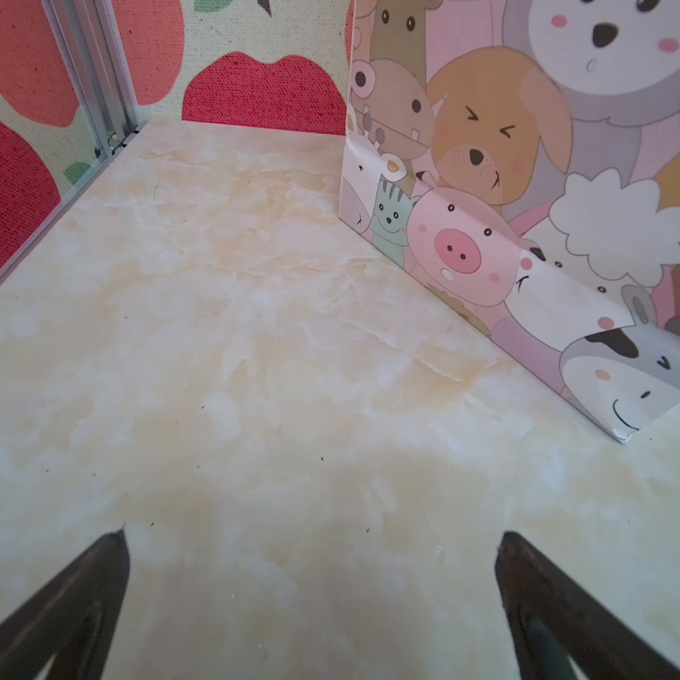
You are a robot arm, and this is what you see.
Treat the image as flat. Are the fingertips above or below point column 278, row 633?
Above.
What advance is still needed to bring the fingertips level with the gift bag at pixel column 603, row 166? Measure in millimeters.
84 millimeters.
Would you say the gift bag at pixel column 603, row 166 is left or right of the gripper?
Right.
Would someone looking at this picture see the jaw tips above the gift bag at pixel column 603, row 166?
No.
